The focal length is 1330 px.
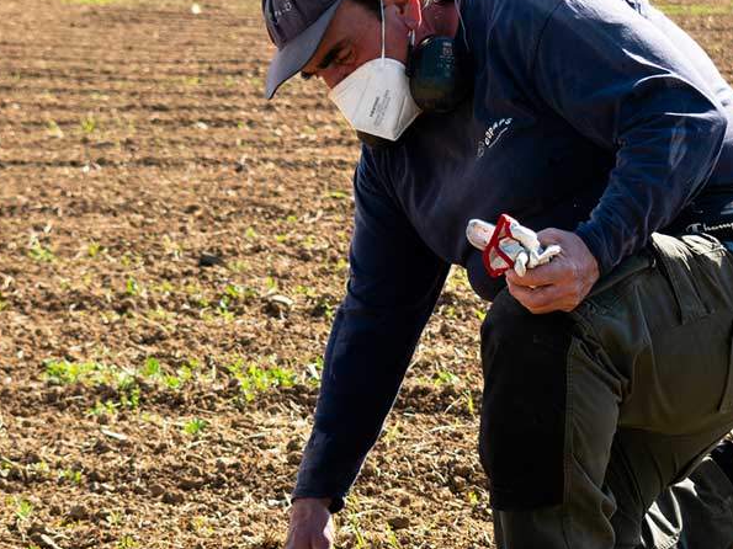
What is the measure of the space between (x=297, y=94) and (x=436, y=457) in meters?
8.11

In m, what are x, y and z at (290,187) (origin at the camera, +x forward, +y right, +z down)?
(8.04, -0.46, -0.52)

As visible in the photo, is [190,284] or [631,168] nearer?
[631,168]

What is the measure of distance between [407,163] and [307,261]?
3.39 m

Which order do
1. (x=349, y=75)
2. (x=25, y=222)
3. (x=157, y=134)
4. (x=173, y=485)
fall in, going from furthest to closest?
1. (x=157, y=134)
2. (x=25, y=222)
3. (x=173, y=485)
4. (x=349, y=75)

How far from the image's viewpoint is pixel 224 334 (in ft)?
17.7

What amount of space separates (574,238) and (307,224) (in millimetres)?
4643

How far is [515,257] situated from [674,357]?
1.60 feet

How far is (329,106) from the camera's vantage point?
36.8 ft

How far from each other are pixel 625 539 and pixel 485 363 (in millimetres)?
555

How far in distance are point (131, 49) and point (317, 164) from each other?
22.3ft

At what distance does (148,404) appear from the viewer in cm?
470

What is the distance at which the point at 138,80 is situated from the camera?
12517mm

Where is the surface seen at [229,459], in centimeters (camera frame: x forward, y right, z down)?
(416, -43, 58)

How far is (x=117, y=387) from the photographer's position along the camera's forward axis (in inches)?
190

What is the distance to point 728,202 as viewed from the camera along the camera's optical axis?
9.70 ft

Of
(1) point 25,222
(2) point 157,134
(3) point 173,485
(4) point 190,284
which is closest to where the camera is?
(3) point 173,485

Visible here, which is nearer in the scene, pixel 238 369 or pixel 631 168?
pixel 631 168

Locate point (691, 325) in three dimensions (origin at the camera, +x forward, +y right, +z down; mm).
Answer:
(2753, 678, 106)

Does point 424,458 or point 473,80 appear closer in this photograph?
point 473,80

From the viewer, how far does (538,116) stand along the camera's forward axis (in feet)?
9.36

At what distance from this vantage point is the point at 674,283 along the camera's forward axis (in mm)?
2729

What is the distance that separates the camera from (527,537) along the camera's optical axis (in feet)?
8.74
